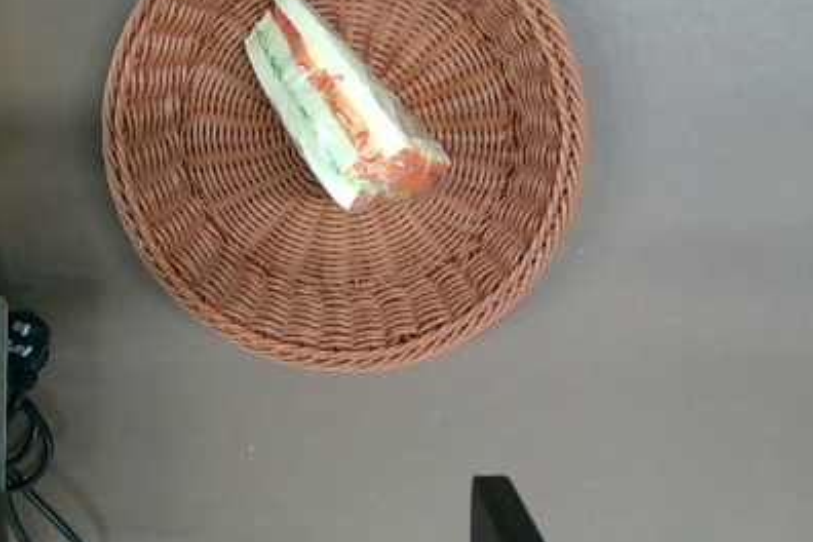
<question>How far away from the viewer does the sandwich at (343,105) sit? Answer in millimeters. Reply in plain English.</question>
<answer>From where the picture was taken, the sandwich at (343,105) is about 424 mm away.</answer>
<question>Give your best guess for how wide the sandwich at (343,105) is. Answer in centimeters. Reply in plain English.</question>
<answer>The physical width of the sandwich at (343,105) comes out to 5.5 cm.</answer>
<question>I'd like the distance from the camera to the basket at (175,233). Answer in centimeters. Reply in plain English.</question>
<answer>In camera coordinates, the basket at (175,233) has a depth of 52.0 cm.</answer>
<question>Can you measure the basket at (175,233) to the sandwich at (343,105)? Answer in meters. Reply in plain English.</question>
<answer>The 3D distance between the basket at (175,233) and the sandwich at (343,105) comes to 0.163 m.</answer>
